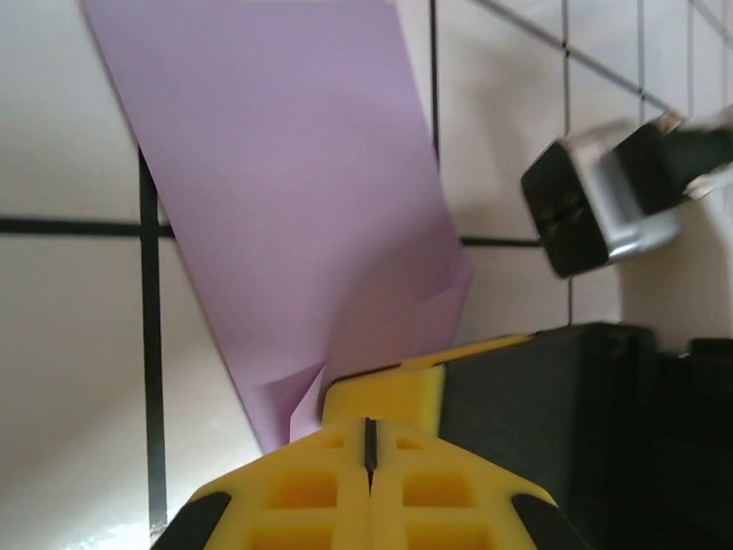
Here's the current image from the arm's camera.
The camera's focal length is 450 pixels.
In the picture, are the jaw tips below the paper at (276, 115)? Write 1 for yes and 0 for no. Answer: 1
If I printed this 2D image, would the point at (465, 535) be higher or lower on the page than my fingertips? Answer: lower
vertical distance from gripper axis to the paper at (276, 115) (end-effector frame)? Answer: 0.057 meters up
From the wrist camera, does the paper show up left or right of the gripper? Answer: left
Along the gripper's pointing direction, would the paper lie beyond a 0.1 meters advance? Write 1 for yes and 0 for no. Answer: 0
